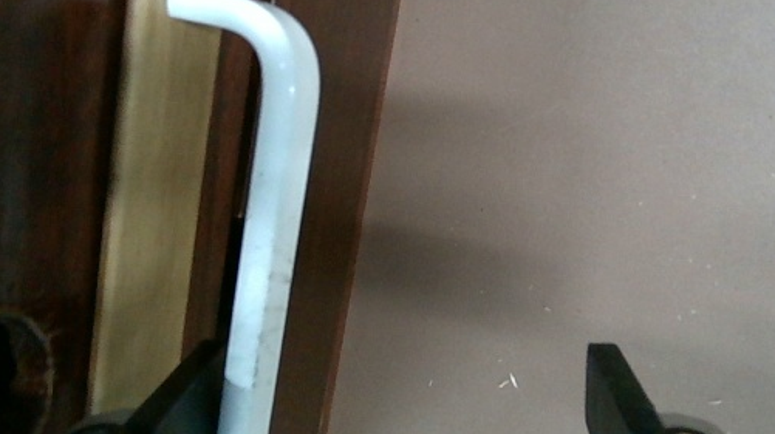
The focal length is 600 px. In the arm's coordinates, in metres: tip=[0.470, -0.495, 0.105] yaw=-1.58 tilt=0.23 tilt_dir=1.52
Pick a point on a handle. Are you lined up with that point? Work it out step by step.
Handle: at (266, 233)
Where the gripper would land: (482, 262)
Error right in the picture ≈ -0.017 m
Error up in the picture ≈ 0.047 m
Picture right, in the arm's axes = (cos(yaw), sin(yaw)) = (cos(-1.58), sin(-1.58)) = (-0.009, -1.000)
Picture up, in the arm's axes = (-sin(yaw), cos(yaw)) = (1.000, -0.009)
Move = error right · picture right + error up · picture up = -0.017 · (-0.009, -1.000) + 0.047 · (1.000, -0.009) = (0.047, 0.017) m
New position = tip + move = (0.470, -0.495) + (0.047, 0.017) = (0.517, -0.478) m
Distance to move = √(0.047² + 0.017²) = 0.050 m
Lined up (within 0.02 m)? 0.050 ≥ 0.02, so no
